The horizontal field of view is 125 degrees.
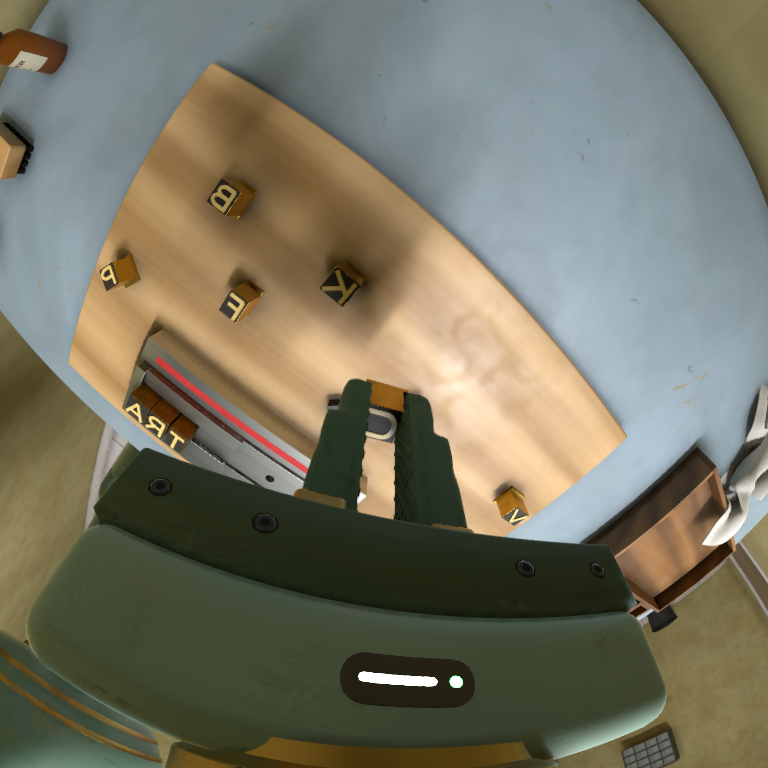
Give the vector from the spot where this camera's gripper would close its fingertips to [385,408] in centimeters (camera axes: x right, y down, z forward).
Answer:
(0.1, 0.0, -1.0)

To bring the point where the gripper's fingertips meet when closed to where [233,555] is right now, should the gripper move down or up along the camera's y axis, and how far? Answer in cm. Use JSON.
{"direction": "down", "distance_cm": 1.7}

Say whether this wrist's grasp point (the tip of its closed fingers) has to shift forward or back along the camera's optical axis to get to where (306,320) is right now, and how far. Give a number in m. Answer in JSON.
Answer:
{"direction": "forward", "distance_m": 0.051}

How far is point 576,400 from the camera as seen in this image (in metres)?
0.22

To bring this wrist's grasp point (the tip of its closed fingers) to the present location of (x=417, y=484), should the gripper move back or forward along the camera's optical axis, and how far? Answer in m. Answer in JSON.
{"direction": "back", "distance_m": 0.056}

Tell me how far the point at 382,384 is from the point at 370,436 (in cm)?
2.6

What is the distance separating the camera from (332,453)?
0.319ft

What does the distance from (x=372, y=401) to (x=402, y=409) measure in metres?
0.01

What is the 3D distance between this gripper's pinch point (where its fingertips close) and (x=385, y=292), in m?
0.08

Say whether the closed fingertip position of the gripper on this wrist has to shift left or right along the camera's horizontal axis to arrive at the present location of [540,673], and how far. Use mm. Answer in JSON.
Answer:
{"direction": "right", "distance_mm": 25}

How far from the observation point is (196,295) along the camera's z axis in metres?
0.20

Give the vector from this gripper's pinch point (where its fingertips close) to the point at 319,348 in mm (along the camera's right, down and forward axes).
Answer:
(-39, -31, 59)

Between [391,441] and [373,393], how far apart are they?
0.072ft

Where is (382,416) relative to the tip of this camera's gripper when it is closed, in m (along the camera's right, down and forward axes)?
(-0.001, 0.003, -0.009)

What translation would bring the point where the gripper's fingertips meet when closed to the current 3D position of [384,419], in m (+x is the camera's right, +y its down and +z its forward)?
(0.000, 0.005, -0.008)

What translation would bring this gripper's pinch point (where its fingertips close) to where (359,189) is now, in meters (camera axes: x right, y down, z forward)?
(-0.013, -0.115, 0.018)

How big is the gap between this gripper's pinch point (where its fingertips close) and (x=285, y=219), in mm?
119

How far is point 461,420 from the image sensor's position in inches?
9.10

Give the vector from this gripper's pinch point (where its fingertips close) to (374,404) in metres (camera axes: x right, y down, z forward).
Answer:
(-0.004, -0.002, -0.011)

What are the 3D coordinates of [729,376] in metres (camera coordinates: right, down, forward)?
(0.333, -0.007, 0.223)
